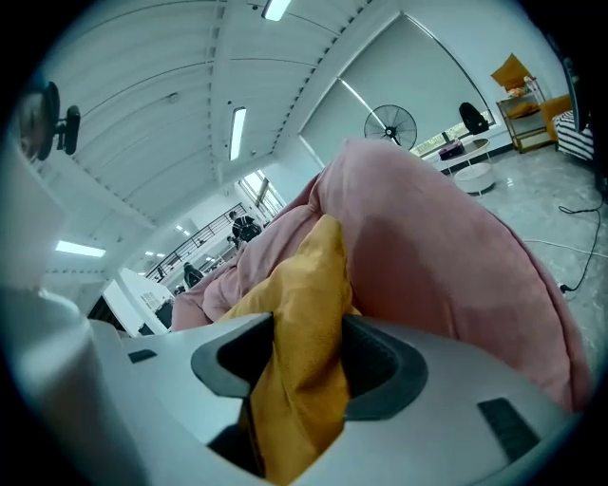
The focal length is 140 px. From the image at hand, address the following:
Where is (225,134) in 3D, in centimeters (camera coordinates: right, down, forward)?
(-149.9, -204.4, 206.1)

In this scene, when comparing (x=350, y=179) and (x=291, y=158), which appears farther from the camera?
(x=291, y=158)

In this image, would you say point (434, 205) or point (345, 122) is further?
point (345, 122)

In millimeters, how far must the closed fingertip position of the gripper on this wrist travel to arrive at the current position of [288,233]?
131

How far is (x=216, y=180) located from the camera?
3.138 meters

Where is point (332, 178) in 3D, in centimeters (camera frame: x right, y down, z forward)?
(3.5, -8.5, 17.6)

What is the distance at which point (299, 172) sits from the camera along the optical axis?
399.4 centimetres

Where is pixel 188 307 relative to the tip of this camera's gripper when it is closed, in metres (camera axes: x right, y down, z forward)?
(-0.321, 0.123, 0.206)

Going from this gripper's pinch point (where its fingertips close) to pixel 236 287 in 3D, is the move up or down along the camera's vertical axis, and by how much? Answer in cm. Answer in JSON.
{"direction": "down", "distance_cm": 2.9}

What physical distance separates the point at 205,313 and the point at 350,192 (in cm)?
42.9

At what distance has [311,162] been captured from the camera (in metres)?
3.539

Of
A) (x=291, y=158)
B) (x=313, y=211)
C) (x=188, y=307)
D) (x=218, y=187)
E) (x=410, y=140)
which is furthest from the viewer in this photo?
(x=291, y=158)

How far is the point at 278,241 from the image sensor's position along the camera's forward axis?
21.8cm

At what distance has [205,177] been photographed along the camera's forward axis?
109.14 inches

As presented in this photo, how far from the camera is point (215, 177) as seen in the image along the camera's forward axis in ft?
10.119

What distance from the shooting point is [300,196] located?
239 mm

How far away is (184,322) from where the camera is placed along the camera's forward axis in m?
0.282

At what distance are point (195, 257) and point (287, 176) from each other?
16.745 ft

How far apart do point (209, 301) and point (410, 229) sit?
39.1cm

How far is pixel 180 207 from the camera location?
2.691 meters

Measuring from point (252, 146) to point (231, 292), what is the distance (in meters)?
3.972

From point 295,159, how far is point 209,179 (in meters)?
2.398

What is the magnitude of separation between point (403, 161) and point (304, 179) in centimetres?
439.2

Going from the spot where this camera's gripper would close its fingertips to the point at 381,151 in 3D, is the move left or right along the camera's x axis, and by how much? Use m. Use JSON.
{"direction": "right", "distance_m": 0.086}

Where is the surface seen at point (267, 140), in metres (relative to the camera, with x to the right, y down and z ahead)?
(-1.038, -2.761, 3.268)

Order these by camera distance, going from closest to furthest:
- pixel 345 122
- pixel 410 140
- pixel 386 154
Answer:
pixel 386 154
pixel 410 140
pixel 345 122

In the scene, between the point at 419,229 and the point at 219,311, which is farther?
the point at 219,311
